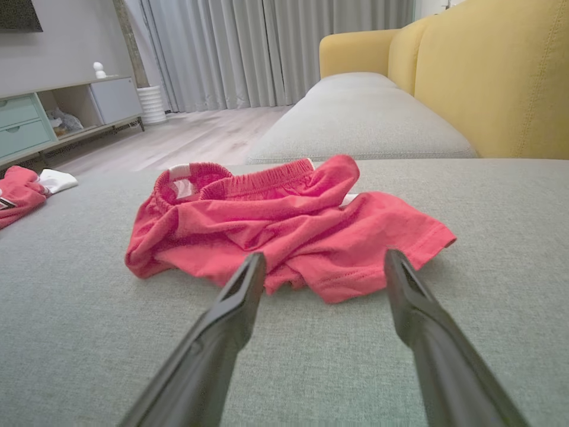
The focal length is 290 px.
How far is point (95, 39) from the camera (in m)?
2.612
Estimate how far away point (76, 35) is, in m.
2.410
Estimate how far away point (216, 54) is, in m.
3.434
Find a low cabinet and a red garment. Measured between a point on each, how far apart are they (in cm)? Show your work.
Low cabinet: at (12, 118), depth ~ 169.4 cm
Red garment: at (285, 225), depth ~ 22.2 cm
Gap in the image plane ~ 199.3 cm
Depth gap = 169.4 - 22.2 = 147.2 cm
Distance = sqrt(gap in the image plane**2 + depth gap**2) = sqrt(199.3**2 + 147.2**2) = 247.8 cm
